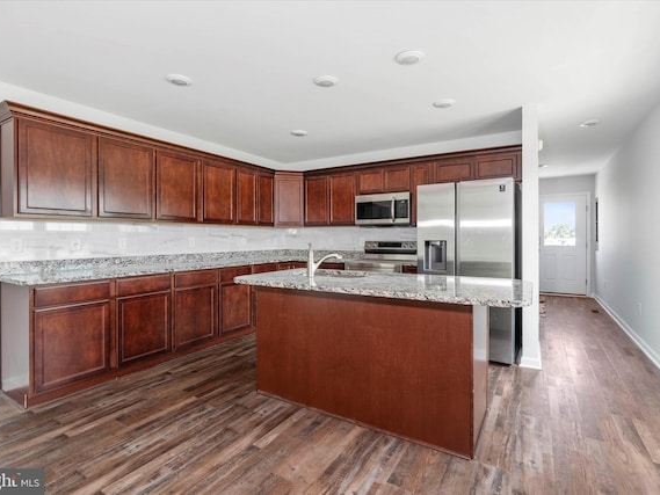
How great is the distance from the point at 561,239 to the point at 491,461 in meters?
6.93

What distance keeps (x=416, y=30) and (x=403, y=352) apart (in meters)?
1.93

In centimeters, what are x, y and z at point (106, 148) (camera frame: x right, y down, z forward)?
(-199, -88, 324)

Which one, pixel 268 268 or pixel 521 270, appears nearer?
pixel 521 270

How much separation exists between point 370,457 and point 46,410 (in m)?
2.29

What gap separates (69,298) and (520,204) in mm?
4272

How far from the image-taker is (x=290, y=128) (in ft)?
13.2

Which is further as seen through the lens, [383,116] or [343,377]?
[383,116]

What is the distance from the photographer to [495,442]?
2117 mm

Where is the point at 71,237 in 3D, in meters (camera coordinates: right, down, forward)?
(-2.34, -0.09, 3.29)

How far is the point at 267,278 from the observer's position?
8.51 ft

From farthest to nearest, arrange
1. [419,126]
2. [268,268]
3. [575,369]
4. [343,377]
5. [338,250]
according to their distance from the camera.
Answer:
1. [338,250]
2. [268,268]
3. [419,126]
4. [575,369]
5. [343,377]

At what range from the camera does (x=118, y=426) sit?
7.67 feet

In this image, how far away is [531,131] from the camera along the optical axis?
3372 mm

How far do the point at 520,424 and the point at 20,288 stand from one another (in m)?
3.60

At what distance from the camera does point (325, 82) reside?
285 centimetres

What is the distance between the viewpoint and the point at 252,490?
174 cm

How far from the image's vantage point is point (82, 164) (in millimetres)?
3074

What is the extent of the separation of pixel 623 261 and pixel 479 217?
2.74 meters

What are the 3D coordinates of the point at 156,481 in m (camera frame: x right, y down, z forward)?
(-0.86, 1.16, 1.80)

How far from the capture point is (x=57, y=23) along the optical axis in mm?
2092

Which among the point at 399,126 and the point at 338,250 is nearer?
the point at 399,126

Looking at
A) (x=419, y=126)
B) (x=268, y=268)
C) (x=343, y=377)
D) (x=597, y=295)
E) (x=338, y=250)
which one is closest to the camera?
(x=343, y=377)
